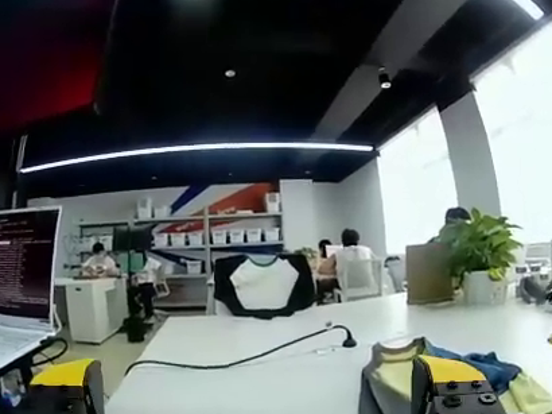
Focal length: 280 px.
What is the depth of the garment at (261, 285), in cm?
132.3
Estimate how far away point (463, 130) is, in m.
2.361
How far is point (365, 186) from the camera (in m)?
4.964
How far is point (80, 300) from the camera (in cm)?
285.1
